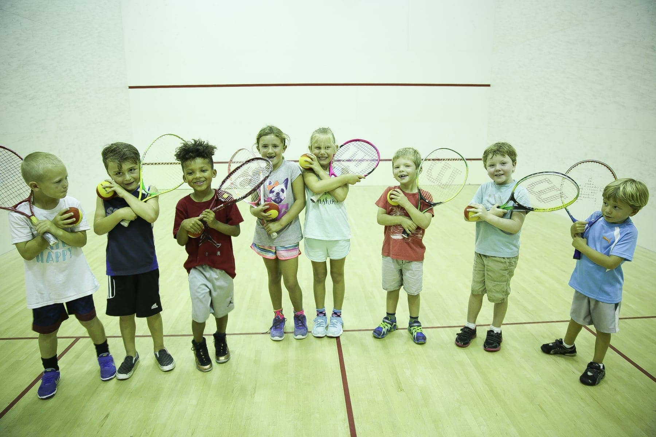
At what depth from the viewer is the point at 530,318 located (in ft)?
7.27

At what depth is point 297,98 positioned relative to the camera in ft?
18.4

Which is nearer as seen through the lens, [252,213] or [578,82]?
[252,213]

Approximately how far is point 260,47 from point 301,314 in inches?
175

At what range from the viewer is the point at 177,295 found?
255 centimetres

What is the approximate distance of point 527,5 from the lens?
4.79 meters

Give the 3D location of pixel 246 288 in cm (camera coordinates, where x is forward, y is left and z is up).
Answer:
(264, 53, -46)

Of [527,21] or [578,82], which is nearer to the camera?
[578,82]

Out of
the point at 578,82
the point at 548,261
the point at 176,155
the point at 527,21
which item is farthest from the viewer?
the point at 527,21

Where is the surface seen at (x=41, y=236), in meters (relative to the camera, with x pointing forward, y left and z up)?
(1.49, 1.05, -0.07)

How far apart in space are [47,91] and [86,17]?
1.19 m

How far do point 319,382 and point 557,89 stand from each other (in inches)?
164

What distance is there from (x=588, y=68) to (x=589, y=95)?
261 mm

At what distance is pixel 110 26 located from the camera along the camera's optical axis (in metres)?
4.97

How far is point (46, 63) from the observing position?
372 centimetres

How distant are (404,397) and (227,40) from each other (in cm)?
517

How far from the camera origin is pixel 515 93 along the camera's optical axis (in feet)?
16.8

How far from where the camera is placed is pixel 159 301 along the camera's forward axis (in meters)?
1.68

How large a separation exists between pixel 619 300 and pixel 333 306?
127 cm

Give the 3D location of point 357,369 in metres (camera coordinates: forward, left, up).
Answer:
(1.77, -0.13, -0.66)

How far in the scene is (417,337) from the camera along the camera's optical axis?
1.95m

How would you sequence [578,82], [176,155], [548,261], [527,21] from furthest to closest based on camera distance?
[527,21]
[578,82]
[548,261]
[176,155]

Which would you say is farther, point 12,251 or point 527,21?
point 527,21
